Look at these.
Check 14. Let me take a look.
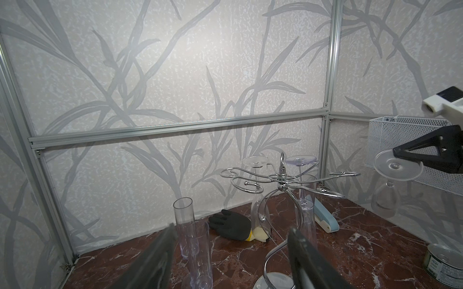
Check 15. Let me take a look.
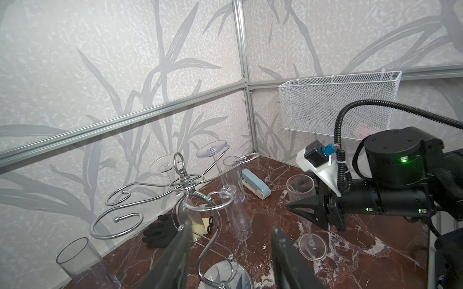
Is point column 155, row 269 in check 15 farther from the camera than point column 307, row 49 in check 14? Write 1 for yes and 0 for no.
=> 0
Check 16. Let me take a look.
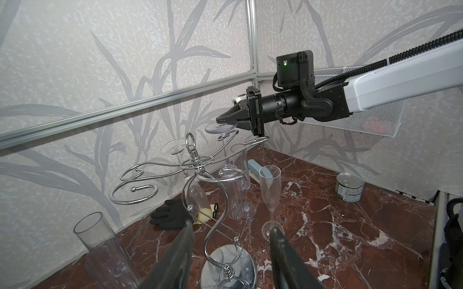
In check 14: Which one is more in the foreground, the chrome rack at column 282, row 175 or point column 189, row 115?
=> The chrome rack at column 282, row 175
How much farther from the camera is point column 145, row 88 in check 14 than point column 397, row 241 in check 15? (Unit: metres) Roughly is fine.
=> 0.15 m
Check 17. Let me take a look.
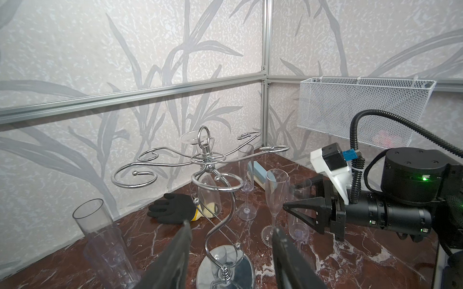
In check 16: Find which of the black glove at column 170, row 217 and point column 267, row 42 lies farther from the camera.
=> Point column 267, row 42
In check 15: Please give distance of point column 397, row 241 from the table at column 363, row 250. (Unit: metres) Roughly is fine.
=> Approx. 0.09 m
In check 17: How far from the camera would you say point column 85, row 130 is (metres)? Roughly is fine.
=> Approx. 0.49 m
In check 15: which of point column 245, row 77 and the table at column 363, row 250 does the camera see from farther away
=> Point column 245, row 77
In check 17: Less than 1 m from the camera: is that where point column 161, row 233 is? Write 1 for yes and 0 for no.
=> 1
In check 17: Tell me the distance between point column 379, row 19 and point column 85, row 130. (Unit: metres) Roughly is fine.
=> Approx. 0.96 m
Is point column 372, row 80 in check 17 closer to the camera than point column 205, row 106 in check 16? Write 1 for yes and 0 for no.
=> 1
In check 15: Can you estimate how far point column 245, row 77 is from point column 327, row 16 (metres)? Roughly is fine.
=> Approx. 0.42 m
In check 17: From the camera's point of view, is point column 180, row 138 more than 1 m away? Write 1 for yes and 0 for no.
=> 0
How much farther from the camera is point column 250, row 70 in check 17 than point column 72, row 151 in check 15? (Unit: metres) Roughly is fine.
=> 0.34 m
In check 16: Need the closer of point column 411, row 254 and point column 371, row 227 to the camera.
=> Point column 411, row 254
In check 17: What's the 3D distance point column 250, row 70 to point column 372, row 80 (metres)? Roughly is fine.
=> Approx. 0.50 m
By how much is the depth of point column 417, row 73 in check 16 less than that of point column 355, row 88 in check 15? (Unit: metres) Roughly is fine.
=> 0.30 m
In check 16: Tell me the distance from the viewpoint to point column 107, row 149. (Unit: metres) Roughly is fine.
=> Approx. 0.55 m
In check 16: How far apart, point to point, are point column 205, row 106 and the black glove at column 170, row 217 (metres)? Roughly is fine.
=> Approx. 0.46 m
